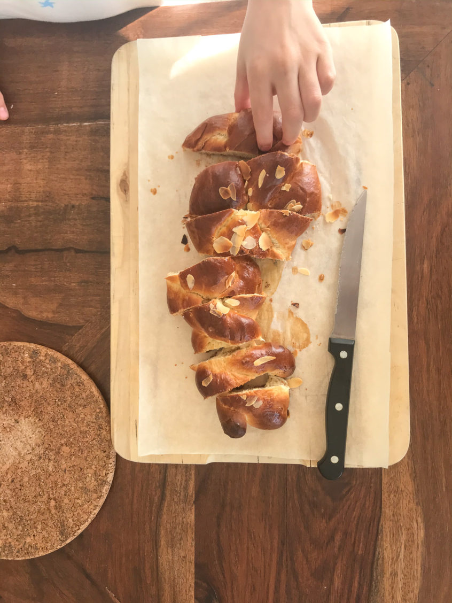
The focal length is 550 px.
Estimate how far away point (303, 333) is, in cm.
43.7
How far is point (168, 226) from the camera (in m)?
0.444
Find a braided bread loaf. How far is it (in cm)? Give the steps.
Pixel: (234, 276)
Opposite edges: (234, 435), (248, 109)
Span in pixels = sqrt((248 - 234)**2 + (435 - 109)**2) = 326 px
Actual span ~ 24.6 cm
Distance from the camera = focal length * actual span / span in pixels = 550 * 24.6 / 326 = 41.5 cm
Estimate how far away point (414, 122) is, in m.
0.442
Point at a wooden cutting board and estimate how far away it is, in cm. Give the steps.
Pixel: (131, 274)
Opposite edges: (113, 57), (390, 461)
Span in pixels = sqrt((390 - 113)**2 + (461 - 57)**2) = 490 px
Actual span ~ 39.9 cm
Distance from the camera = focal length * actual span / span in pixels = 550 * 39.9 / 490 = 44.8 cm
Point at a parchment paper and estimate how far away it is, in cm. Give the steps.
Pixel: (342, 179)
Opposite edges: (236, 35), (267, 454)
Span in pixels = sqrt((267 - 236)**2 + (454 - 35)**2) = 420 px
Actual span ~ 33.5 cm
Distance from the camera = focal length * actual span / span in pixels = 550 * 33.5 / 420 = 43.9 cm
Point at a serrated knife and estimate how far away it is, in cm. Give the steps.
Pixel: (343, 342)
Opposite edges: (329, 477), (365, 191)
Span in pixels = sqrt((365 - 329)**2 + (477 - 191)**2) = 288 px
Actual span ~ 22.4 cm
Distance from the camera = focal length * actual span / span in pixels = 550 * 22.4 / 288 = 42.8 cm
